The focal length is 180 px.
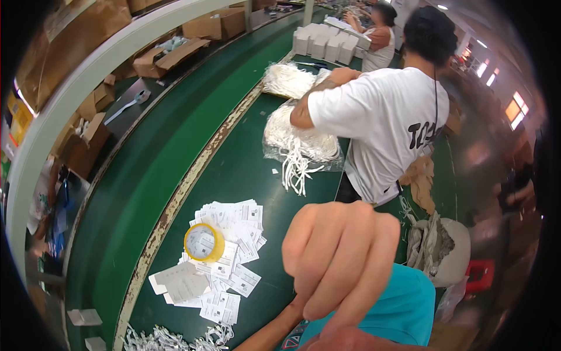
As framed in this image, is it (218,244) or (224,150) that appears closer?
(218,244)

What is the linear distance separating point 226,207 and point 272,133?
0.269m

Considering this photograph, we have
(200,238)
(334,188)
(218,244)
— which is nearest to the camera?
(218,244)

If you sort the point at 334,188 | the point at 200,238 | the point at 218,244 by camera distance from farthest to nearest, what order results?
the point at 334,188, the point at 200,238, the point at 218,244

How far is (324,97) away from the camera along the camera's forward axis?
40.7cm

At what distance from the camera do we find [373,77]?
1.147 feet

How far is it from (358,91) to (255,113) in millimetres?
386

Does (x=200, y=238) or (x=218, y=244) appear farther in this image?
(x=200, y=238)

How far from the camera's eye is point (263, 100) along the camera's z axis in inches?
26.68

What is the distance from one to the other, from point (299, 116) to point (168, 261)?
0.526 meters

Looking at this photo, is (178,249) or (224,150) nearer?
(178,249)

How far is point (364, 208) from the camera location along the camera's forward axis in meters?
0.116

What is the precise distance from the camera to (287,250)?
0.116 meters

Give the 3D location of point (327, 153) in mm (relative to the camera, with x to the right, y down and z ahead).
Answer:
(169, -54, 554)

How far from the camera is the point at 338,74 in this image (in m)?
0.521

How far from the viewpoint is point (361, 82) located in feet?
1.207

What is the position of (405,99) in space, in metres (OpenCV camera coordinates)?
(0.335, -0.181, 0.340)

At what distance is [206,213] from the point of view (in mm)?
459

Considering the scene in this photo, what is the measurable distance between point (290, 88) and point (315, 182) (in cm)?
37.4

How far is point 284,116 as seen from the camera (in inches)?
22.87

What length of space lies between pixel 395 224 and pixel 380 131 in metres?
0.419

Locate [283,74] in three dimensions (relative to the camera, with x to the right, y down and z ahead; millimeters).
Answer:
(38, -373, 630)

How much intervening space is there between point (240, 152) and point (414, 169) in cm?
146.0
